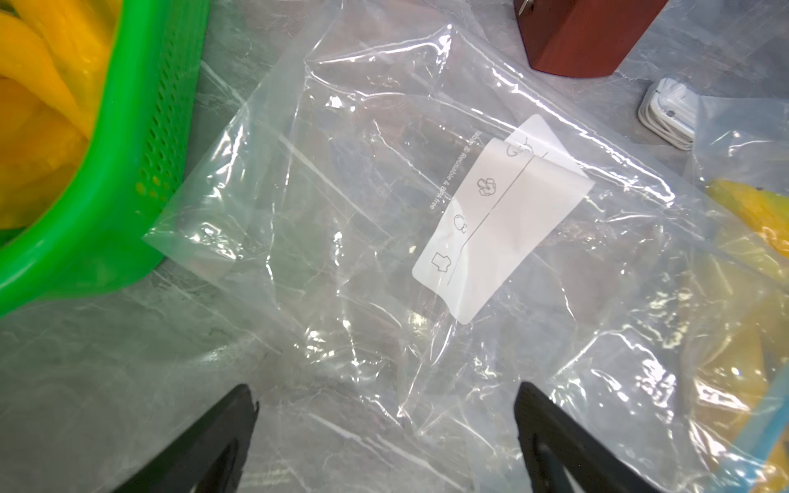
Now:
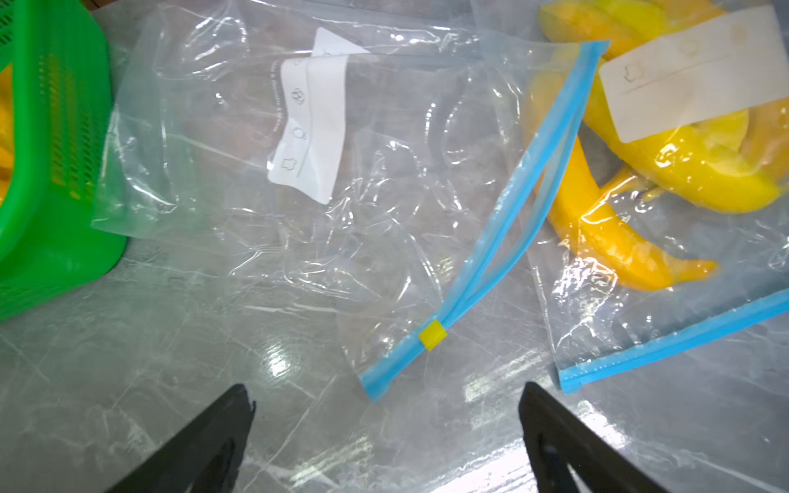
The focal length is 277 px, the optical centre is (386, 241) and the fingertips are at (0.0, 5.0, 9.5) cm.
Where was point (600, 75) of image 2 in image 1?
out of view
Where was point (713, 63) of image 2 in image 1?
out of view
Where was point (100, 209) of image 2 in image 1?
[165, 218]
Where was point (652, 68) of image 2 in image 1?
out of view
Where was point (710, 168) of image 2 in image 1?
out of view
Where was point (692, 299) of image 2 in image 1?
out of view
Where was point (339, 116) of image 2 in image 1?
[532, 240]
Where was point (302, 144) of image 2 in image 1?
[460, 240]
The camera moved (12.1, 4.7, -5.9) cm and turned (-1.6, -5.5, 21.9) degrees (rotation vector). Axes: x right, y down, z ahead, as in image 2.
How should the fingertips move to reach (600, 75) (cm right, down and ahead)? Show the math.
In image 1: out of view, so can't triangulate
Depth by eye ~ 18.7 cm
Right of the camera ~ 14.5 cm
Down from the camera ~ -10.6 cm
Offset = (right, down, depth) - fingertips = (14.5, -10.6, 18.7) - (0.0, 5.0, 9.5) = (14.5, -15.6, 9.2) cm
Between the fingers? no
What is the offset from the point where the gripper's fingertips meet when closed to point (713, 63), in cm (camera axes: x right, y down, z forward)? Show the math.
In image 1: out of view, so can't triangulate
Depth by eye ~ 15.8 cm
Right of the camera ~ 18.8 cm
Down from the camera ~ -9.6 cm
Offset = (right, down, depth) - fingertips = (18.8, -9.6, 15.8) - (0.0, 5.0, 9.5) = (18.8, -14.6, 6.3) cm
Between the fingers? no
